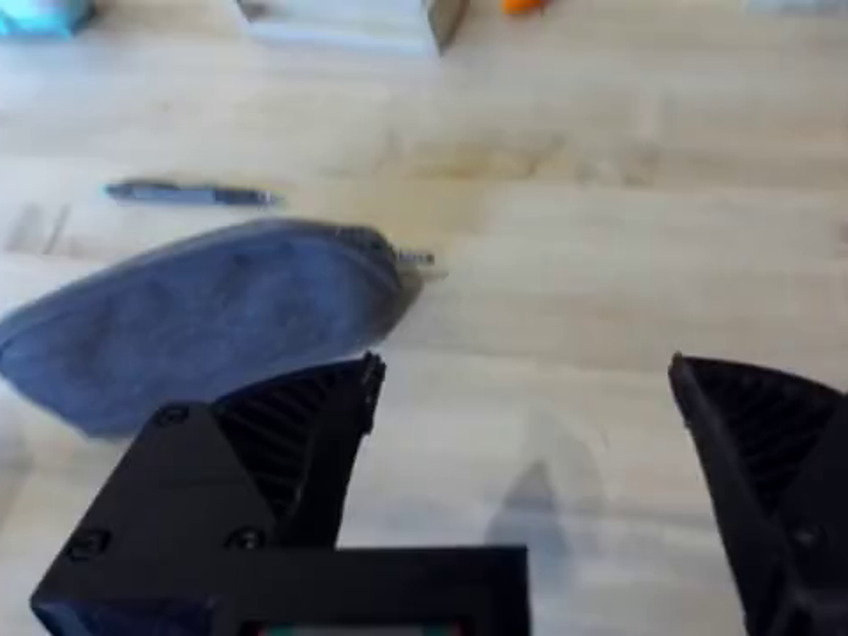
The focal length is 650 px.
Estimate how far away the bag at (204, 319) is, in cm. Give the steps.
True span ≈ 23.6 cm
Opposite edges: (14, 388), (398, 250)
Apparent span = √((398 − 14)² + (388 − 250)²) = 408 px
Distance from the camera = focal length × true span ÷ apparent span = 650 × 23.6 ÷ 408 = 37.6 cm
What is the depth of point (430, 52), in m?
0.525
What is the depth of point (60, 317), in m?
0.358
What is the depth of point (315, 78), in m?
0.528
